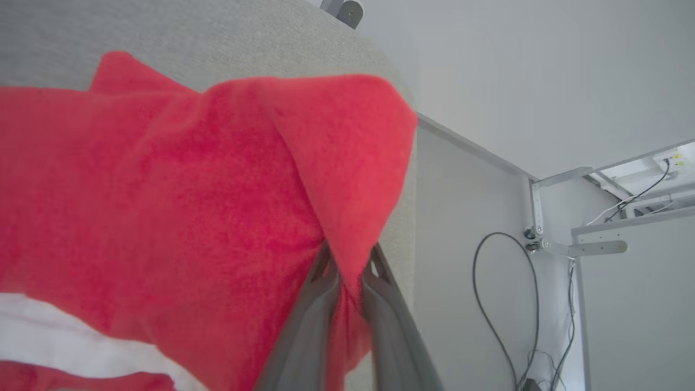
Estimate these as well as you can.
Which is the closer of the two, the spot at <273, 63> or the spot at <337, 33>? the spot at <273, 63>
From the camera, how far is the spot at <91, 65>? 6.6 in
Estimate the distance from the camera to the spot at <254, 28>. 9.8 in
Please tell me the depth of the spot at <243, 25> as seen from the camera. 9.6 in
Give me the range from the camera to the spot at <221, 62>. 8.6 in
